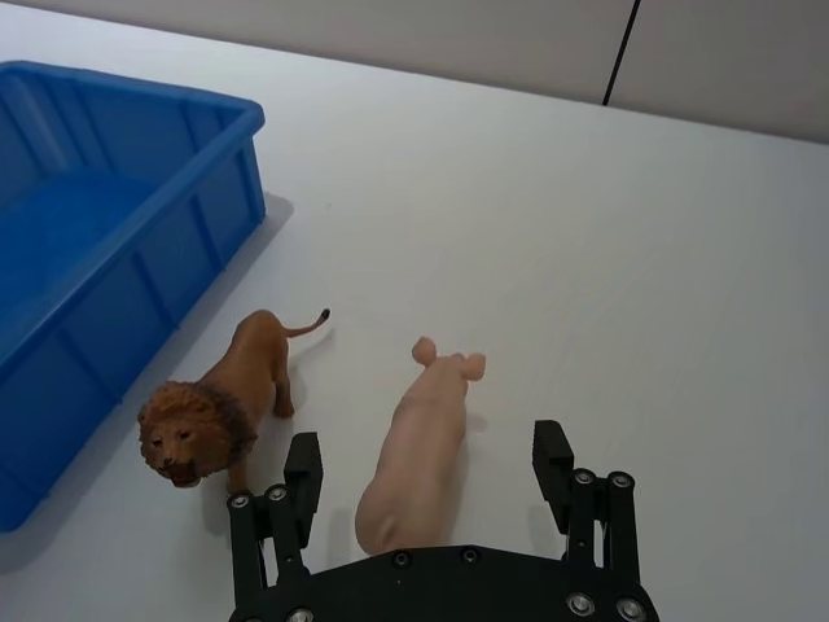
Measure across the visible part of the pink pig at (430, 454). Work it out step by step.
True size ≈ 3.0 cm
Edge pixels: (383, 442), (458, 462)
Size in pixels = √((458 - 383)² + (462 - 442)²) = 78 px
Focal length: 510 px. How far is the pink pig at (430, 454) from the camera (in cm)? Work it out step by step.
Distance from the camera = focal length × true size / size in pixels = 510 × 3.0 / 78 = 19.6 cm
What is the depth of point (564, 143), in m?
0.414
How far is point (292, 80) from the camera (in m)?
0.473
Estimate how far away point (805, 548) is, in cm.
20.5
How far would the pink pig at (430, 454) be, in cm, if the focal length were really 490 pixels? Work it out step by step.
Distance from the camera = focal length × true size / size in pixels = 490 × 3.0 / 78 = 18.8 cm
